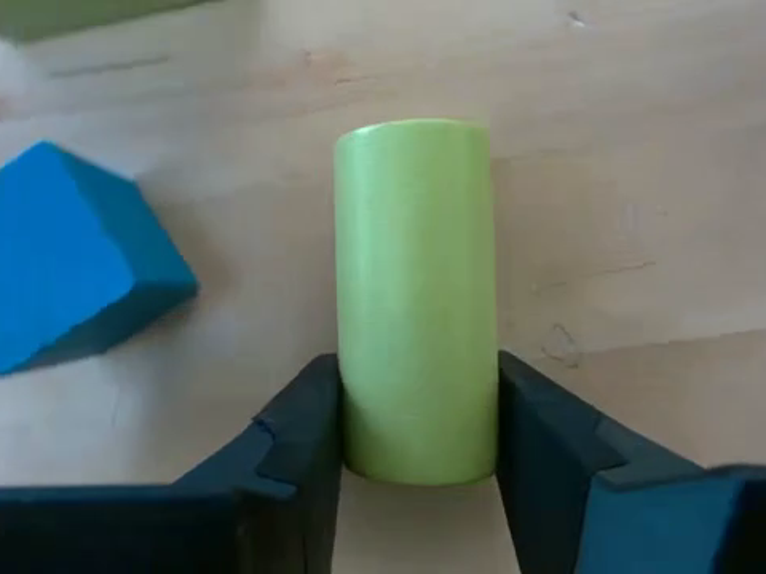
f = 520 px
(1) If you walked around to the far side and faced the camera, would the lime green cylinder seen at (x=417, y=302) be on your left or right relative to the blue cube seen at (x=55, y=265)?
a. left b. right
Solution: a.
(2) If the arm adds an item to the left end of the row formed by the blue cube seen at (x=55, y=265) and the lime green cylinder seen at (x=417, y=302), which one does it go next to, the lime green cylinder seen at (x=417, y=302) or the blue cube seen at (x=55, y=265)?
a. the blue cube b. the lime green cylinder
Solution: a.
